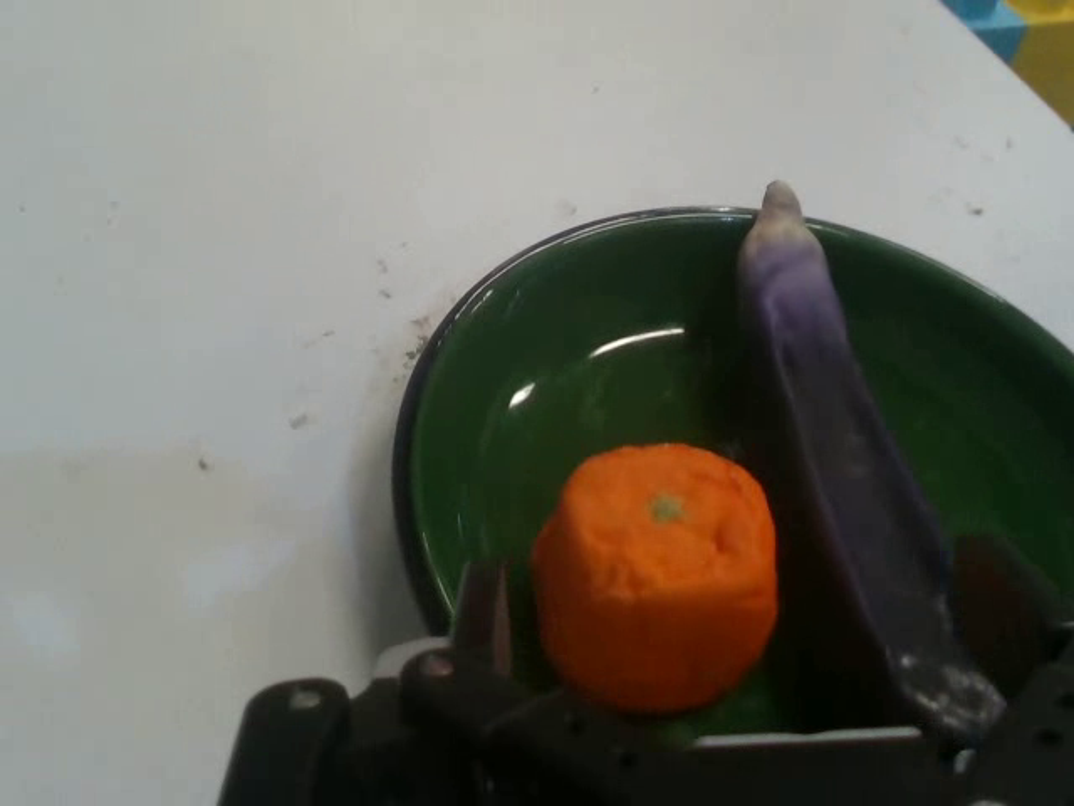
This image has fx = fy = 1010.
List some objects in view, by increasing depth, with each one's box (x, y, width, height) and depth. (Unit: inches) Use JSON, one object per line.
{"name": "orange toy fruit", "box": [532, 445, 245, 269], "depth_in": 9.3}
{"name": "purple eggplant", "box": [738, 181, 267, 566], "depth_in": 10.2}
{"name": "green bowl", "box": [393, 208, 681, 531], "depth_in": 13.5}

